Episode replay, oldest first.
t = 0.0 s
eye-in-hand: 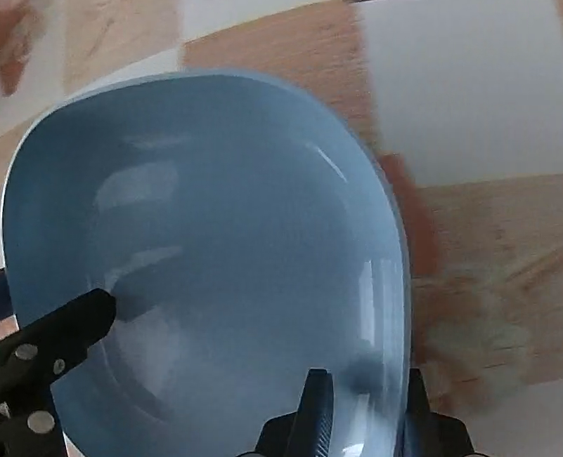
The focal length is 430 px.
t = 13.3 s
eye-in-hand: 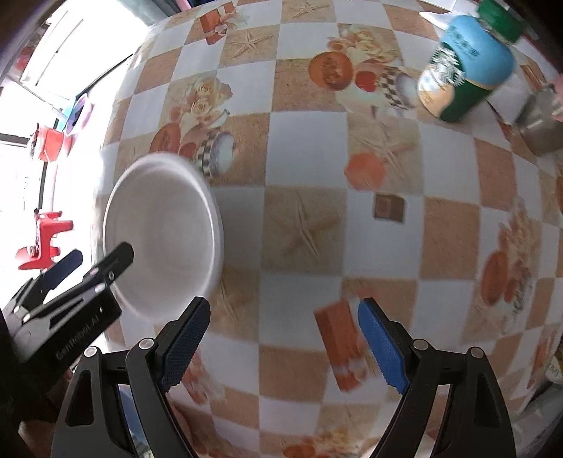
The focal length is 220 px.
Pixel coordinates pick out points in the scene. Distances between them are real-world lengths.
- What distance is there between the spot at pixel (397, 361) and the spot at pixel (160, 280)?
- 18.9 centimetres
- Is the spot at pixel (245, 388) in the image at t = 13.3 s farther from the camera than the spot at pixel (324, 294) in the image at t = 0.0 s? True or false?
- true
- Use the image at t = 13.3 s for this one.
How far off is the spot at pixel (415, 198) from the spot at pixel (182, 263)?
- 19.7 centimetres
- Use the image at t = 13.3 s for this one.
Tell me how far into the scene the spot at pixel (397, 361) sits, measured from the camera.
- 6.0 centimetres
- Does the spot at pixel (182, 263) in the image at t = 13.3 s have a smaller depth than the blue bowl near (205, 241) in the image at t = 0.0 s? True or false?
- false
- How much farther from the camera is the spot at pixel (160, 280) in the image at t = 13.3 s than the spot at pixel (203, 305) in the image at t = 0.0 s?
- 2.4 centimetres
